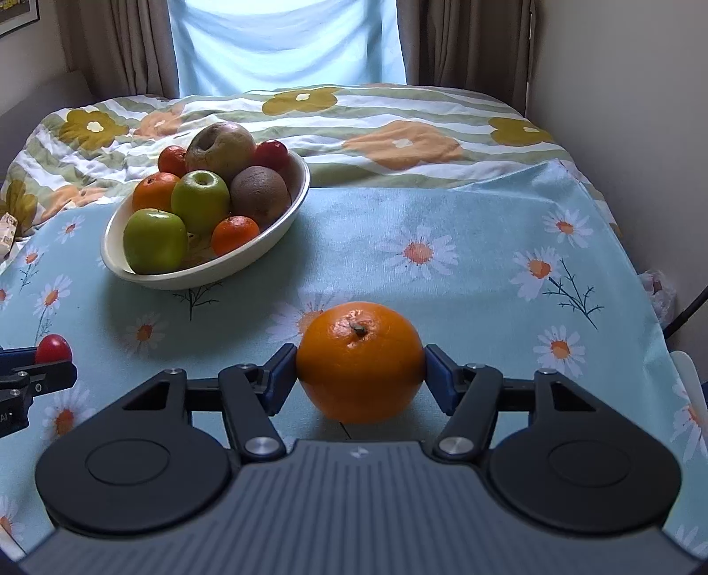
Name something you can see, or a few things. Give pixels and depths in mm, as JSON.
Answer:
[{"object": "orange", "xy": [361, 361], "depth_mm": 115}]

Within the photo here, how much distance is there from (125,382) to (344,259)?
0.602ft

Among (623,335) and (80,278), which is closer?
(623,335)

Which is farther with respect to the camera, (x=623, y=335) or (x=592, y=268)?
(x=592, y=268)

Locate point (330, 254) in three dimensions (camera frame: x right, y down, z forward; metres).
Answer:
(-0.020, -0.013, 0.248)

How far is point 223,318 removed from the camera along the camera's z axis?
0.209 metres

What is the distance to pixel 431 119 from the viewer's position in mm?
864

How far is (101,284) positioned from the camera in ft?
0.771

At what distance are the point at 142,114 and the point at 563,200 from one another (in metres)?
1.496

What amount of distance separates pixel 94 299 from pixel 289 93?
104.0 cm

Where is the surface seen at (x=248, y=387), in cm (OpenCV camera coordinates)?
(-3.0, 3.2, 8.3)

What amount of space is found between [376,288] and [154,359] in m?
0.161

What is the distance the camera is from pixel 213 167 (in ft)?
0.854

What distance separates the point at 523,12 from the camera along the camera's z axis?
0.856 m

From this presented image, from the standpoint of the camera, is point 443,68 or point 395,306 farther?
point 443,68

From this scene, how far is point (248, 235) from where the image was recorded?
22.1 cm

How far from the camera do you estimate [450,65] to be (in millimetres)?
1149

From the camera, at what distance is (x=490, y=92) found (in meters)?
1.183
